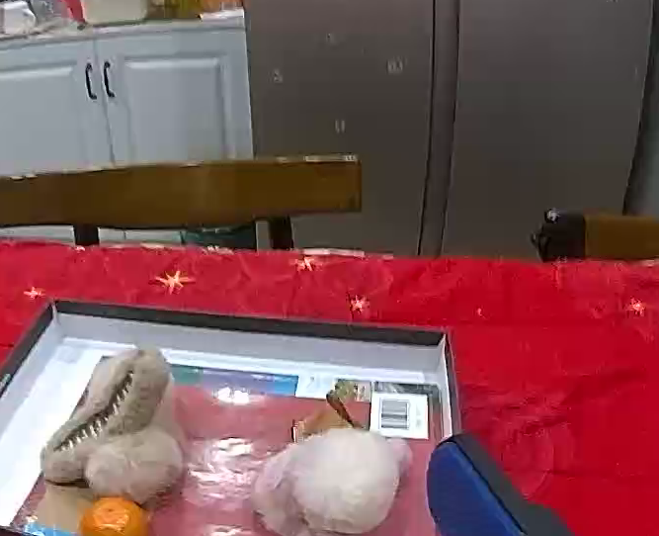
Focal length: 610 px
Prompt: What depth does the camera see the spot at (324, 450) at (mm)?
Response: Approximately 297 mm

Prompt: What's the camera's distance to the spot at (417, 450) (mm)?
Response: Approximately 385 mm

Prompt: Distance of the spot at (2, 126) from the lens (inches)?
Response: Approximately 65.3 in

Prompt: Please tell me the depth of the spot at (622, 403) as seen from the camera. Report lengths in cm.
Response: Approximately 42.6 cm

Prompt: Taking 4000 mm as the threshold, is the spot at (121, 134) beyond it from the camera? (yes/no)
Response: No

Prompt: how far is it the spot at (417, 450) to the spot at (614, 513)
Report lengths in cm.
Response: Approximately 14.5 cm

